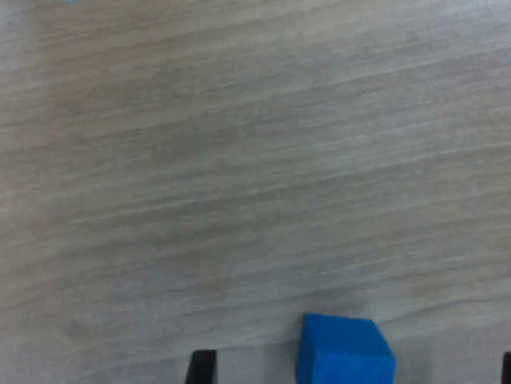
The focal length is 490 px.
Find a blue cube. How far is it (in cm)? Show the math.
Position in the image: (343, 350)
Edges: (299, 348), (390, 348)
Apparent span = 390 - 299 = 91 px
Actual span ≈ 3.0 cm
Distance = focal length · actual span / apparent span = 490 · 3.0 / 91 = 16.2 cm
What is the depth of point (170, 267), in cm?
16.8
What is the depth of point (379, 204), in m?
0.165
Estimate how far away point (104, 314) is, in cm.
17.2
